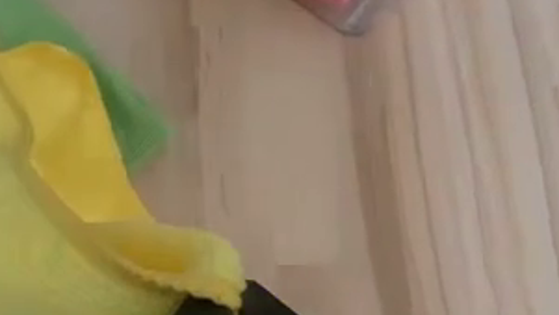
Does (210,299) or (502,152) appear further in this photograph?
(502,152)

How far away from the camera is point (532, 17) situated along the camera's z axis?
52.0 centimetres

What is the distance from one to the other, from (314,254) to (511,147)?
0.17m

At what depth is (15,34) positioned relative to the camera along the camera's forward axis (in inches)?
15.26

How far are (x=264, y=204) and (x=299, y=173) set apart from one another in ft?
0.11

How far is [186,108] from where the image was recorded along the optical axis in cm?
42.4

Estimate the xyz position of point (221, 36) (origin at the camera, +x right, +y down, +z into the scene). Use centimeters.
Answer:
(-4.4, -8.8, 44.6)

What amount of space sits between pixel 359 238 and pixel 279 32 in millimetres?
161

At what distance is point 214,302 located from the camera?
0.304ft

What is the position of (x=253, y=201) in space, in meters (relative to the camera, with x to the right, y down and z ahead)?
(-0.019, 0.030, 0.418)

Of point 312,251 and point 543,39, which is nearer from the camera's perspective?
point 312,251

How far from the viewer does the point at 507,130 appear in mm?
486

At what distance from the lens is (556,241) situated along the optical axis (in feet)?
1.54

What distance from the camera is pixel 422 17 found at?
1.621 ft

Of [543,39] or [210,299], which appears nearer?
[210,299]

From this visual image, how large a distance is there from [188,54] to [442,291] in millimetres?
245

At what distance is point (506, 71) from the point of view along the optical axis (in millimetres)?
500
